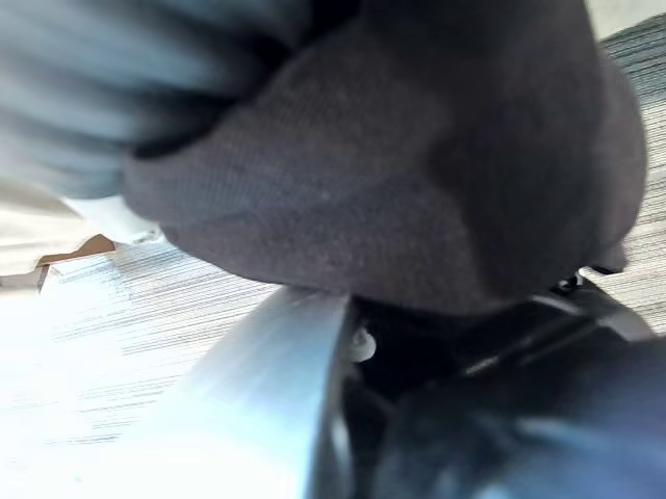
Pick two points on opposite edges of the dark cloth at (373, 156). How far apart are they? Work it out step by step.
Physical size ≈ 11.0 cm
Endpoints: (167, 156), (644, 156)
Size in pixels = 644 − 167 = 477 px
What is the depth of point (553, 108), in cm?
6.0
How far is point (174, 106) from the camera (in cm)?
6.2
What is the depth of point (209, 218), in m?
0.071
